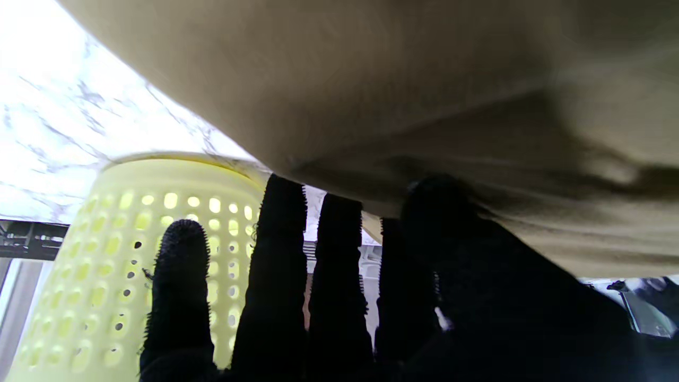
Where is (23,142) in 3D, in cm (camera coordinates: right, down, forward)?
(-23.4, -4.0, 21.5)

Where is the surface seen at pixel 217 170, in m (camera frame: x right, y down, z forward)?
(-0.101, -0.022, 0.259)

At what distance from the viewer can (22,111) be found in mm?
186

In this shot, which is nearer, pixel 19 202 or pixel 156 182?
pixel 156 182

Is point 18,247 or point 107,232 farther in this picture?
point 18,247

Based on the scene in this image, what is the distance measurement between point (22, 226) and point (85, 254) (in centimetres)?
27.5

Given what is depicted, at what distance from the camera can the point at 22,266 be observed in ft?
1.21

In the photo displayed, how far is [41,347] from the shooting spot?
17.9 centimetres

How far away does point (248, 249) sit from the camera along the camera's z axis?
0.24 metres

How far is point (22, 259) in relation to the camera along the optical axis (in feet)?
1.21

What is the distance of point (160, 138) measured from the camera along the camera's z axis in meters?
0.22

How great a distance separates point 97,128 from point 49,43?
0.244 feet

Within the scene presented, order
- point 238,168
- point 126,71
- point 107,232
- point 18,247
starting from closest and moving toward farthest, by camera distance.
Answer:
point 126,71
point 107,232
point 238,168
point 18,247

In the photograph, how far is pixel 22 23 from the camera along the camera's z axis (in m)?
0.13

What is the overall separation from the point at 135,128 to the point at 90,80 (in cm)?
4.7

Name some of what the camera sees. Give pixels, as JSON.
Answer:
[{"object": "pillowcase", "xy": [397, 80]}]

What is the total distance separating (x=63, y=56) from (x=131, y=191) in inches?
4.07

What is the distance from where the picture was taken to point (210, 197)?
241 mm
